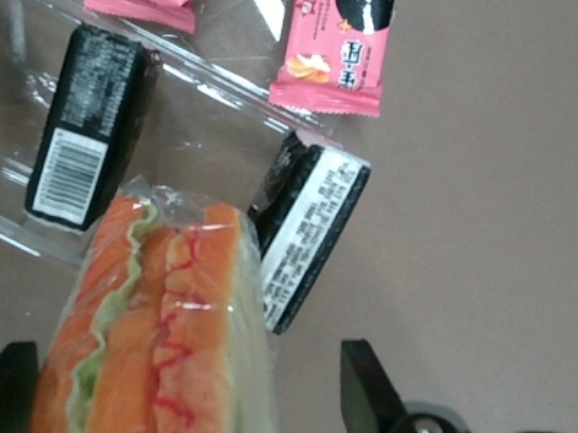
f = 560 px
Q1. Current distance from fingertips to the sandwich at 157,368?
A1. 25 millimetres.

